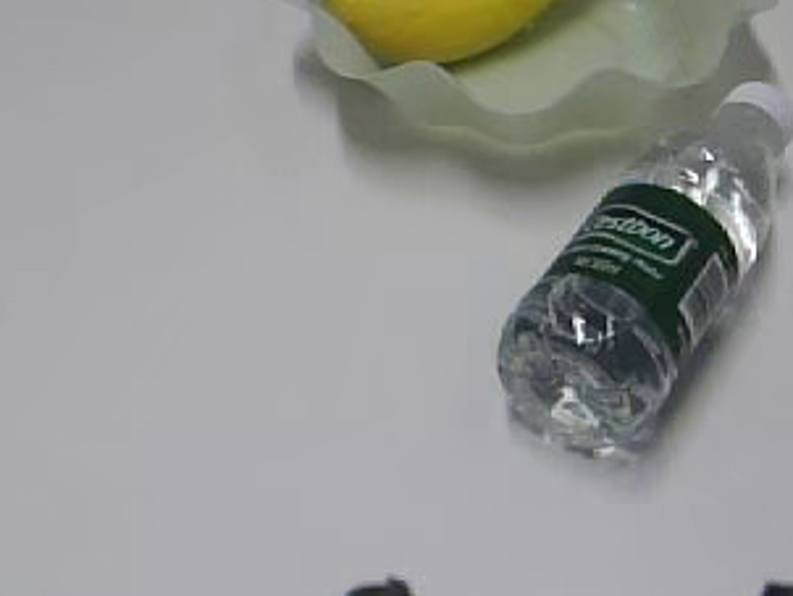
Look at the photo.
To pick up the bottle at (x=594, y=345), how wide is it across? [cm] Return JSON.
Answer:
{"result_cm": 5.7}
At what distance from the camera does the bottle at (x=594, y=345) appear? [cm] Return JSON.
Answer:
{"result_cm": 41.5}
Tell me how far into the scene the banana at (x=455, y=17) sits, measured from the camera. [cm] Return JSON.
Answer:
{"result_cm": 57.4}
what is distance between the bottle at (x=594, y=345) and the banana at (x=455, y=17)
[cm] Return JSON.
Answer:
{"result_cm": 22.2}
